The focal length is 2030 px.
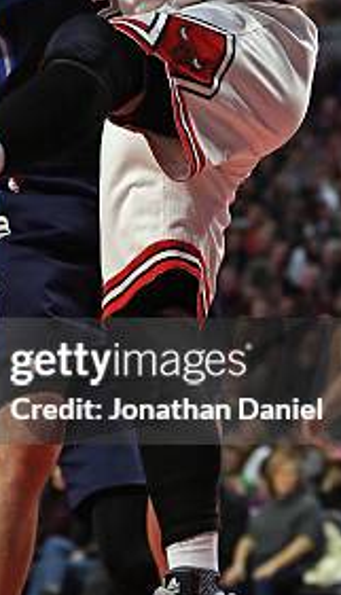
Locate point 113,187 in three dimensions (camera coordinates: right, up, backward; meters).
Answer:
(-0.12, 0.23, -4.15)

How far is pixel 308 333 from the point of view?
10325 mm

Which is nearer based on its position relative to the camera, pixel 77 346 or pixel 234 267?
pixel 77 346

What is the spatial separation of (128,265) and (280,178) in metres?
13.0

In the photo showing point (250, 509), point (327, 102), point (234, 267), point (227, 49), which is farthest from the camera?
point (327, 102)

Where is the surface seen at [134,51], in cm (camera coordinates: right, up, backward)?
(-7, 48, -393)

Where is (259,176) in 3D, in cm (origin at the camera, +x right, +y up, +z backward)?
(75, 102, -1706)

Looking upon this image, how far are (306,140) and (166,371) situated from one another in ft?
45.5

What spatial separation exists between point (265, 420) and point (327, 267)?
5.28 m

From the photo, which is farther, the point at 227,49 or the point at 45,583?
the point at 45,583

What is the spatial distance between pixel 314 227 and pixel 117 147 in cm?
1140

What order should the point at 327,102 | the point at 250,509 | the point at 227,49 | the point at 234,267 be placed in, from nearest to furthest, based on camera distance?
the point at 227,49, the point at 250,509, the point at 234,267, the point at 327,102

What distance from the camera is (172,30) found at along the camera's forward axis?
390 centimetres

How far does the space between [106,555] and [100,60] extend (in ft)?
3.81

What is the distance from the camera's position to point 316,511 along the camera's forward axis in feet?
33.3

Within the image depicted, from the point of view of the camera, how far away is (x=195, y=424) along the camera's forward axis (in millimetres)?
3941

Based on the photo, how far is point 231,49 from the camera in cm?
392

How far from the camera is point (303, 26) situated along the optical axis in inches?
162

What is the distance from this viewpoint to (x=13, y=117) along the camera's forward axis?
149 inches

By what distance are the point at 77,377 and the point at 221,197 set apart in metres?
0.49

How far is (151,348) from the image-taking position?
13.1 feet

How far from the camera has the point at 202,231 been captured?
162 inches

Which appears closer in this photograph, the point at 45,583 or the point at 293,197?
the point at 45,583
